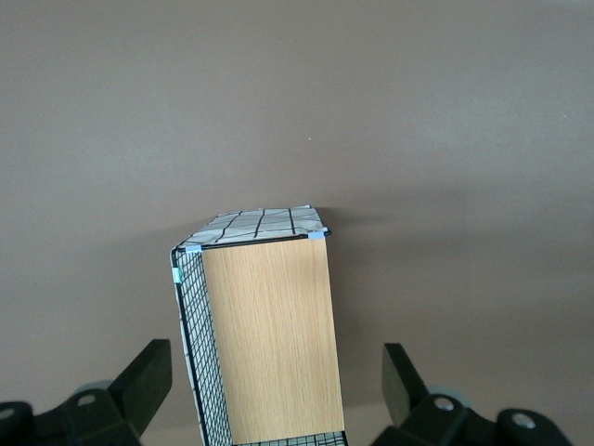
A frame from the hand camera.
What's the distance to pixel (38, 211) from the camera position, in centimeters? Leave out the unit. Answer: 55.0
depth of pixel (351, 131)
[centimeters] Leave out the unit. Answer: 54.5
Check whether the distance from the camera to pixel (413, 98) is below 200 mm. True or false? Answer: False.
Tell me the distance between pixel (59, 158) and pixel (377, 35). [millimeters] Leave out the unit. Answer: 507
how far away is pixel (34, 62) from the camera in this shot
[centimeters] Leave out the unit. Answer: 52.2
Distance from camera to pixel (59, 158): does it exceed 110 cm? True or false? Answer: False.
